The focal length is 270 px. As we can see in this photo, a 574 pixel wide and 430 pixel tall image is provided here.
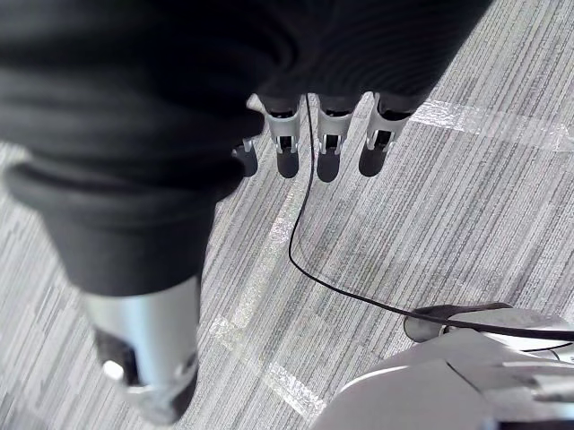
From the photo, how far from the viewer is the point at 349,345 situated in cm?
54.5

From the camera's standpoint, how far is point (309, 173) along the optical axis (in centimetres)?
63.1

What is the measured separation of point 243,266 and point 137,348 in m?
0.587

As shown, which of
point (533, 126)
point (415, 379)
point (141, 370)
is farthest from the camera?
point (533, 126)

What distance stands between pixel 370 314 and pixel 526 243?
0.305 metres

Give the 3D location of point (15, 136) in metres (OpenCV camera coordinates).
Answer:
(-0.046, -0.015, 0.047)

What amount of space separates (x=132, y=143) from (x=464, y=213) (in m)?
0.598

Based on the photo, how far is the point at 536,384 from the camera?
4.71 inches

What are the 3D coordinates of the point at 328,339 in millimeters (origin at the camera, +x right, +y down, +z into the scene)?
(100, 235, 560)

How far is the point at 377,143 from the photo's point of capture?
158 mm

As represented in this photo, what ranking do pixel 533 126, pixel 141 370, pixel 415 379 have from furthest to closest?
pixel 533 126 > pixel 415 379 > pixel 141 370

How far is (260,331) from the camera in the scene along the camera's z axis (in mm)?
616

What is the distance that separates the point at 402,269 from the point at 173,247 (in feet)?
1.800

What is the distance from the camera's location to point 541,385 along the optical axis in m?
0.119

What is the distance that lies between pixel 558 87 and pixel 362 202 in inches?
15.99

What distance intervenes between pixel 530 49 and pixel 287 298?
2.257ft

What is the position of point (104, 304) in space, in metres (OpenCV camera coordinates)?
(-0.040, 0.018, 0.062)

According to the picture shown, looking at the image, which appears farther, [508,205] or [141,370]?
[508,205]

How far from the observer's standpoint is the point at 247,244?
652mm

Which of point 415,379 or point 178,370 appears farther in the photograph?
point 415,379

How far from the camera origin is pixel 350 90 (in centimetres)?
7.8

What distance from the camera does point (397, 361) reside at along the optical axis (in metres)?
0.184
